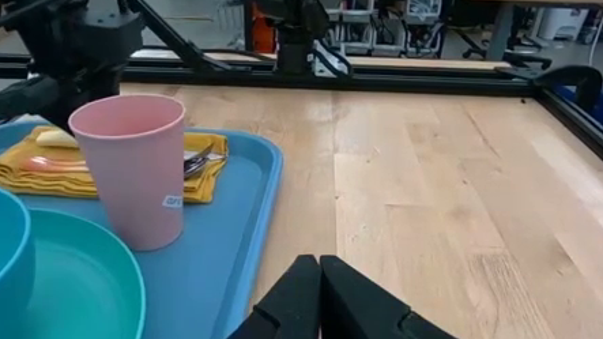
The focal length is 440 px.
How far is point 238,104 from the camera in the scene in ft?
2.10

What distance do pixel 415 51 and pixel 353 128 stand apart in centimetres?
199.0

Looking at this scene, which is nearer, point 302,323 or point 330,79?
point 302,323

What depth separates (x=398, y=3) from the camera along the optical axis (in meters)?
2.45

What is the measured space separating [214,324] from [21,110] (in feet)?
0.81

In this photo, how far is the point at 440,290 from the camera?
32.8 centimetres

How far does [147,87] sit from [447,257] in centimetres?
51.5

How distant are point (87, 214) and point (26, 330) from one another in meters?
0.14

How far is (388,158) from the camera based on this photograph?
1.672ft

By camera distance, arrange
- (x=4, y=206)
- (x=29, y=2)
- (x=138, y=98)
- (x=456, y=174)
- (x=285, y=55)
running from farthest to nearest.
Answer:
(x=285, y=55), (x=456, y=174), (x=29, y=2), (x=138, y=98), (x=4, y=206)

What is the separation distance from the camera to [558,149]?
0.54 metres

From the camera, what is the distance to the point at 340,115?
0.61 m

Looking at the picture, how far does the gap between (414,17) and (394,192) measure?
82.62 inches

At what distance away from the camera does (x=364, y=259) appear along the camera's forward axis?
35.5 centimetres

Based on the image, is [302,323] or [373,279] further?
[373,279]

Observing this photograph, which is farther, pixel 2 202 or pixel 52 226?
pixel 52 226

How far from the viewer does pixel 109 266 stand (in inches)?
11.54

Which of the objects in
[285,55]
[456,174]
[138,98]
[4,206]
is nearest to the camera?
[4,206]

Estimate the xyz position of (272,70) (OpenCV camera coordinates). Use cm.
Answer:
(-4.7, -15.8, 72.1)

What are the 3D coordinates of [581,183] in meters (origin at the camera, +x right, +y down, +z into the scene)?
(0.287, 0.015, 0.473)

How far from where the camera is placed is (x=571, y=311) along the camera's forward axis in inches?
12.47

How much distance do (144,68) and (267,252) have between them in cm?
48.1

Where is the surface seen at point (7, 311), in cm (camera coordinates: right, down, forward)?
(-15.1, 7.3, 21.3)
